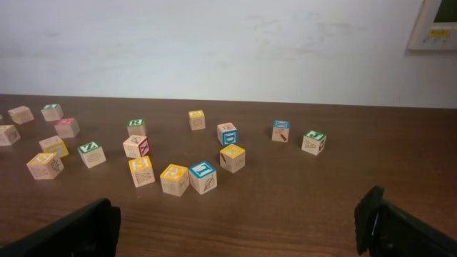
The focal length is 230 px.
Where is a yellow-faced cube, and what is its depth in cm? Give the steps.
Position in the image: (45, 165)
Edge pixels: (37, 154), (53, 178)
Span in pixels = sqrt((53 - 37)^2 + (178 - 154)^2) = 29 px
Physical span: about 4.8 cm
Distance = focal length * physical span / span in pixels = 230 * 4.8 / 29 = 38.1 cm
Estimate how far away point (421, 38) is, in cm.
51.4
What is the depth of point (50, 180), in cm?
36.8
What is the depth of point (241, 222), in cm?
29.4
